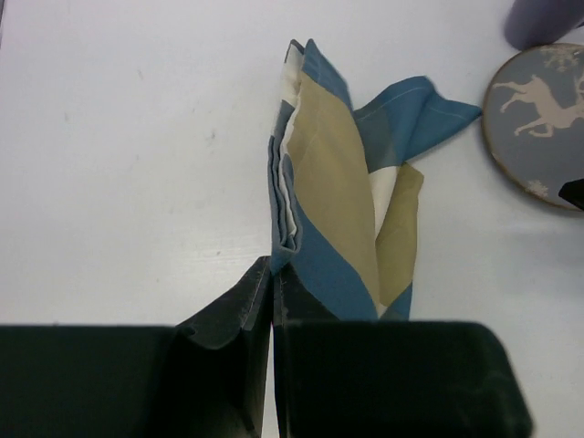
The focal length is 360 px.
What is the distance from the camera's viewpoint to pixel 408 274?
0.372m

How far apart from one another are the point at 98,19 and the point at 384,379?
583mm

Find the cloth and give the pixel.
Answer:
(332, 202)

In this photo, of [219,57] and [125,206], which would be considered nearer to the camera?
[125,206]

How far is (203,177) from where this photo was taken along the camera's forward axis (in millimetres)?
411

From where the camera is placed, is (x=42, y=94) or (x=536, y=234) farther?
(x=42, y=94)

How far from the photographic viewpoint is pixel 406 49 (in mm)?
453

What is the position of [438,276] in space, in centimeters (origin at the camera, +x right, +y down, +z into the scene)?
(16.5, 5.7, 39.0)

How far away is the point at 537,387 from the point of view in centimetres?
36.4

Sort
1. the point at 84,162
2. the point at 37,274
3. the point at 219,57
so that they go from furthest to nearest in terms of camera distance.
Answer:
the point at 219,57 > the point at 84,162 > the point at 37,274

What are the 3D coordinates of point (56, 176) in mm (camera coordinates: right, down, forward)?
(-273, -57, 415)

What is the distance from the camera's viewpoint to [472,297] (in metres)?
0.385

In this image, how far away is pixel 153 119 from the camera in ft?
1.410

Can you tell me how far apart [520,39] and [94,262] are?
0.578 m

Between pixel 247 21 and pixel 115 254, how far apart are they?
33.7 cm

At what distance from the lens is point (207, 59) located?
44.8 cm

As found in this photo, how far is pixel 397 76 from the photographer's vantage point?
443 millimetres

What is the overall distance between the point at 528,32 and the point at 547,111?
0.329 ft
